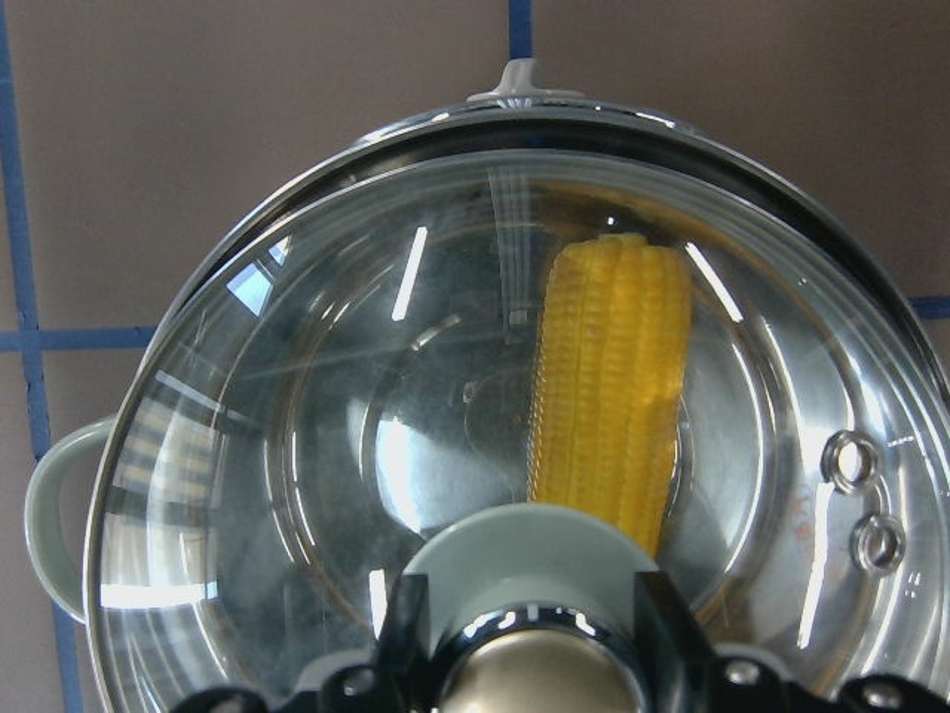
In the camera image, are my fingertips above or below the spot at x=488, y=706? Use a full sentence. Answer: The fingertips appear above the spot at x=488, y=706 in the camera image.
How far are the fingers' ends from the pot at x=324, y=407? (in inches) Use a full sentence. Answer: Right now, the pot at x=324, y=407 is 5 inches from the gripper tips.
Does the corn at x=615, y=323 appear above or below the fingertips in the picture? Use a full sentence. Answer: The corn at x=615, y=323 appears above the fingertips in the picture.
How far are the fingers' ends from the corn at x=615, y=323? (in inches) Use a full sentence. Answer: Right now, the corn at x=615, y=323 is 4 inches from the gripper tips.
